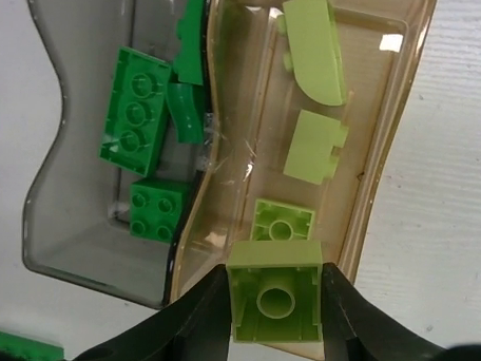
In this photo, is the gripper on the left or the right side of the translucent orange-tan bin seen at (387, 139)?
left

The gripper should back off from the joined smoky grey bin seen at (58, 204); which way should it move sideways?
right

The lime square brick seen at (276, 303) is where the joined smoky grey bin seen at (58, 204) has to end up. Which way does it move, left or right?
right

